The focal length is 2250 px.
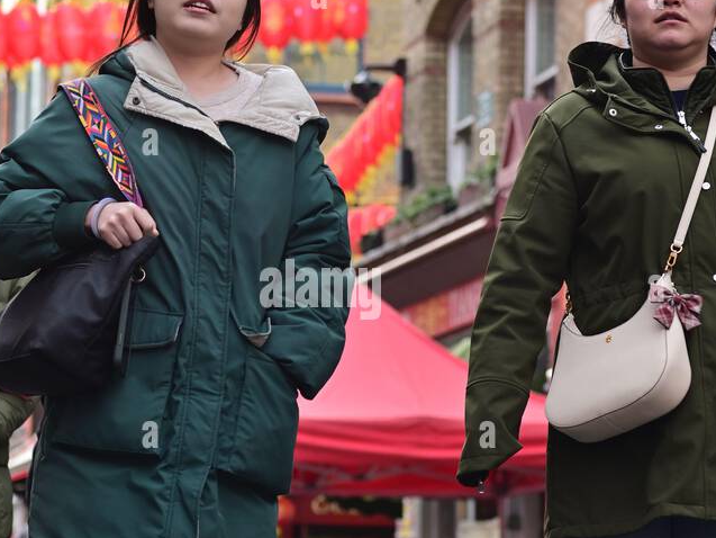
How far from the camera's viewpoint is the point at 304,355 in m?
4.67

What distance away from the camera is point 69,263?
4.60 m

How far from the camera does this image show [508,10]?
78.7 ft

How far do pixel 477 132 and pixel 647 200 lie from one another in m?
20.4

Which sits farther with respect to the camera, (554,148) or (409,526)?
(409,526)

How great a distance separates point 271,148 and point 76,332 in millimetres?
657

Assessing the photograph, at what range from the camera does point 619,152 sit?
5025 mm

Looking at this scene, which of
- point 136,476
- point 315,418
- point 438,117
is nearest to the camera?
point 136,476

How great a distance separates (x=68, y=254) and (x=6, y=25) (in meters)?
12.1

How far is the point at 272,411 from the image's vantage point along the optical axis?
15.3 feet

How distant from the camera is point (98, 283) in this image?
14.8 feet

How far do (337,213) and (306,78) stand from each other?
1159 inches

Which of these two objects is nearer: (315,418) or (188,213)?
(188,213)

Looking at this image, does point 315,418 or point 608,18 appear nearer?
point 608,18

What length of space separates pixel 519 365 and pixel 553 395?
127 mm

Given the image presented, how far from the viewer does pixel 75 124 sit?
4.78 m

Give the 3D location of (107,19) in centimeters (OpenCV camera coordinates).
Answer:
(-182, -180, 1635)

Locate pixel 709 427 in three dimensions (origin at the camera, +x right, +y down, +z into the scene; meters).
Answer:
(0.75, 0.34, 4.80)

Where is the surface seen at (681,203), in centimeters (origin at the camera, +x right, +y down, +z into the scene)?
(71, -14, 496)

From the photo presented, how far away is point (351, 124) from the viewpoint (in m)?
33.0

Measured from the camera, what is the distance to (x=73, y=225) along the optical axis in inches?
180

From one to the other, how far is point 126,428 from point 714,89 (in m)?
1.59

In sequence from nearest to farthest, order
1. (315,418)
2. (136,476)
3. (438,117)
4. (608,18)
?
(136,476) < (608,18) < (315,418) < (438,117)
